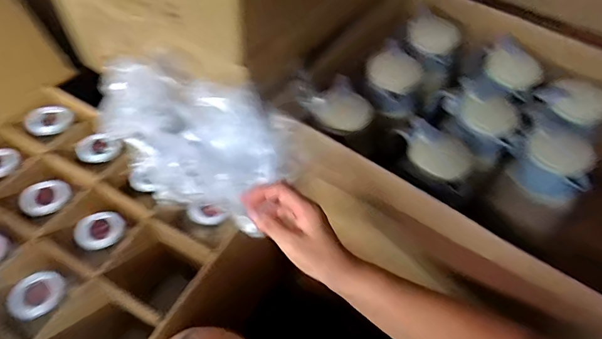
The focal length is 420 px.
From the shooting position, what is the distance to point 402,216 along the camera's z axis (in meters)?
0.568

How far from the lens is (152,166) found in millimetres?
648

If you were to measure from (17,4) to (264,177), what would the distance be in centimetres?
54.8

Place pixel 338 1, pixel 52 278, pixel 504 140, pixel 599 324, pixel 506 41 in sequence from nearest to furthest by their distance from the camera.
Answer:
pixel 599 324, pixel 52 278, pixel 504 140, pixel 506 41, pixel 338 1

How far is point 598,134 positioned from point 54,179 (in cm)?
97.0

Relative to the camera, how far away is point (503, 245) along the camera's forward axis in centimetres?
50.5

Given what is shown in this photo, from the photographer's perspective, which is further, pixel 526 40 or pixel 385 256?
pixel 526 40

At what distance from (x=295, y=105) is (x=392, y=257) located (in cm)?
25.9

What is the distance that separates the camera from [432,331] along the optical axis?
41.7cm

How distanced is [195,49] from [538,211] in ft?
1.949

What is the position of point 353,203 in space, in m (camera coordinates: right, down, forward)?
(0.076, 0.048, 0.603)

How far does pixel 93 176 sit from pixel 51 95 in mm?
185

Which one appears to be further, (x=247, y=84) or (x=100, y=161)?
(x=100, y=161)

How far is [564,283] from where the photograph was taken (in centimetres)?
48.4

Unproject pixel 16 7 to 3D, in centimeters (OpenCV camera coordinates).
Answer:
(-48.3, -27.6, 71.8)

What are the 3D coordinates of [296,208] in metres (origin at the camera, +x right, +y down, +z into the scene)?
(-0.005, 0.040, 0.435)

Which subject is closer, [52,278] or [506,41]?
[52,278]

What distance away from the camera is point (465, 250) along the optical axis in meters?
0.533

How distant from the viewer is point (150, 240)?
59.4 centimetres

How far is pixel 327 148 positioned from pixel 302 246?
193 mm

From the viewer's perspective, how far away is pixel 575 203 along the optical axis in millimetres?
666

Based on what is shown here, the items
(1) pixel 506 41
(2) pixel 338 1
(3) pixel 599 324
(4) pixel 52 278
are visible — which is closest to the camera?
(3) pixel 599 324

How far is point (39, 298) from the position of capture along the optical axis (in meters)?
0.546
